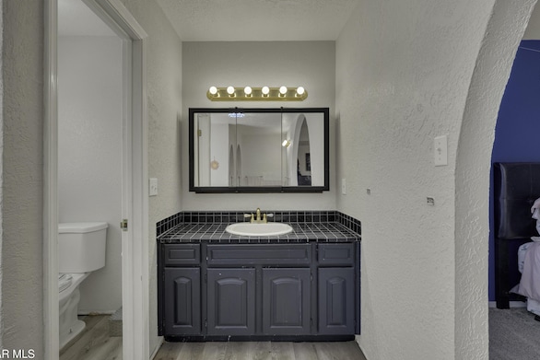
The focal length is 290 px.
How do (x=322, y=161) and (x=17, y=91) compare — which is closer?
(x=17, y=91)

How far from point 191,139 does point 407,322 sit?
2099mm

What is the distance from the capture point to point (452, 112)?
3.41 ft

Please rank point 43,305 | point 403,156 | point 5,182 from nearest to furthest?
1. point 5,182
2. point 43,305
3. point 403,156

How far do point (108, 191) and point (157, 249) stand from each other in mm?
926

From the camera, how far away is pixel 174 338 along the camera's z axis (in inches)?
86.9

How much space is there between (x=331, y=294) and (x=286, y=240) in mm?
516

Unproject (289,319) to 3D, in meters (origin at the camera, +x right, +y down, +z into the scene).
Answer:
(0.14, 1.02, 2.13)

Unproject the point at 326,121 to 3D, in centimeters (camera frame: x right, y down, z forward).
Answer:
(52, -54, 263)

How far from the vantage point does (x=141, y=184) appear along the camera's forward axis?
1814 mm

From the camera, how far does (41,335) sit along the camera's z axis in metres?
0.98

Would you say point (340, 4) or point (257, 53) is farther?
point (257, 53)

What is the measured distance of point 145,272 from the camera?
73.4 inches

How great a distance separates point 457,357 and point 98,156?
285 cm

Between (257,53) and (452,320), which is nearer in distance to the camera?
(452,320)

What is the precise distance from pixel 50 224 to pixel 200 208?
5.54ft

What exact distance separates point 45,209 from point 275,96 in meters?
2.04

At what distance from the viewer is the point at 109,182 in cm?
260

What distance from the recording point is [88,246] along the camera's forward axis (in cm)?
243

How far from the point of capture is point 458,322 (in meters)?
1.04

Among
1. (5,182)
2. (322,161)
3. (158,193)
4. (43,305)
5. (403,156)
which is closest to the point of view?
(5,182)

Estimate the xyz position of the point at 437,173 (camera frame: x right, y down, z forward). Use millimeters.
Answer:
(658, -26, 1142)

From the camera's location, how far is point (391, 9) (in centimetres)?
152
